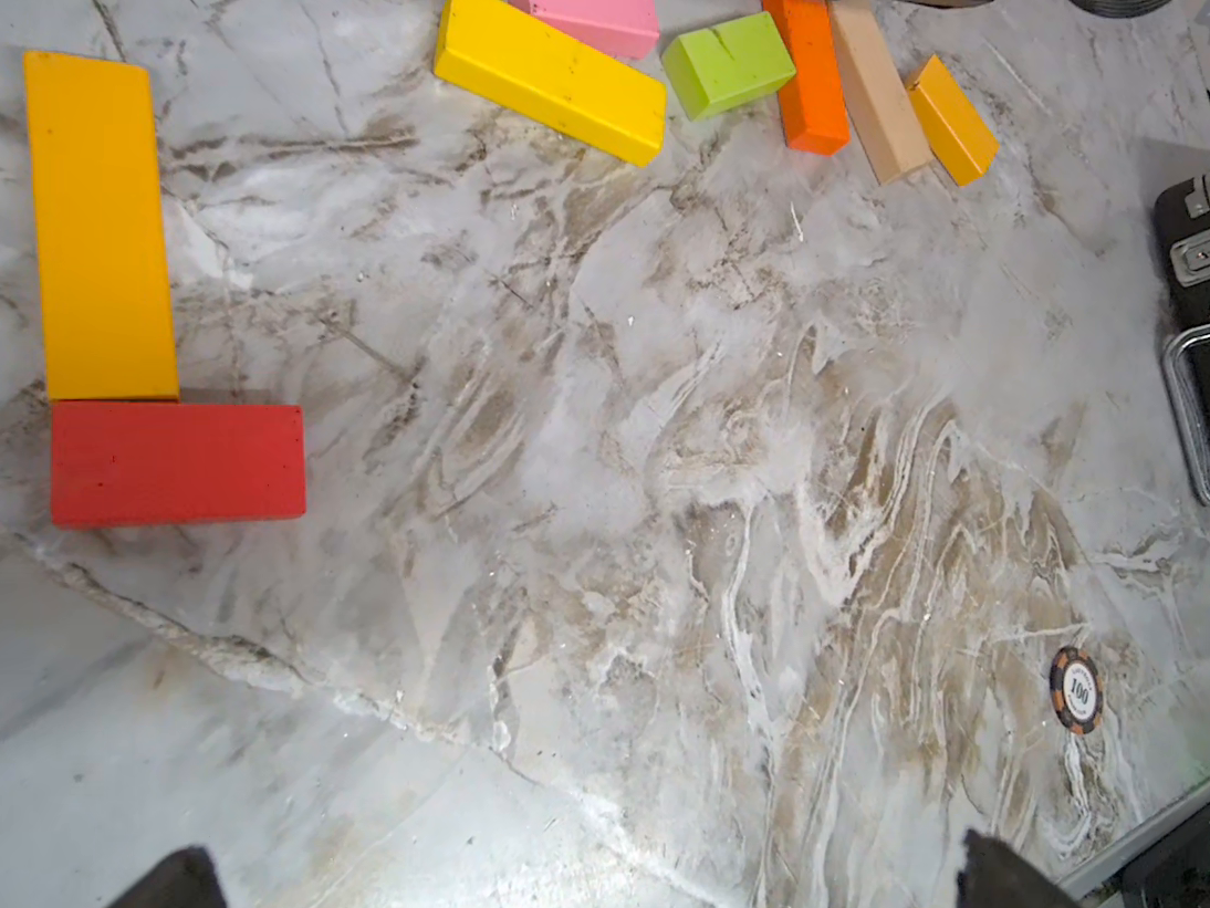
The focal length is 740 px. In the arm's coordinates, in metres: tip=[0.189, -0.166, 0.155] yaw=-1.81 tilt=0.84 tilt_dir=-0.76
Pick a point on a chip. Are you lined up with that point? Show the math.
Chip: pixel (1078, 690)
Going straight down, the gripper lands at: (344, 754)
Offset right in the picture ≈ 0.367 m
Offset up in the picture ≈ 0.007 m
Picture right, in the arm's axes = (cos(yaw), sin(yaw)) = (cos(-1.81), sin(-1.81)) = (-0.237, -0.972)
Picture up, in the arm's axes = (-sin(yaw), cos(yaw)) = (0.972, -0.237)
Move = offset right * picture right + offset up * picture up = 0.367 * (-0.237, -0.972) + 0.007 * (0.972, -0.237) = (-0.080, -0.358) m
New position = tip + move = (0.189, -0.166) + (-0.080, -0.358) = (0.109, -0.524) m
Length of the move = sqrt((-0.080)^2 + (-0.358)^2) = 0.367 m
Lined up (within 0.02 m)? 0.367 >= 0.02, so no
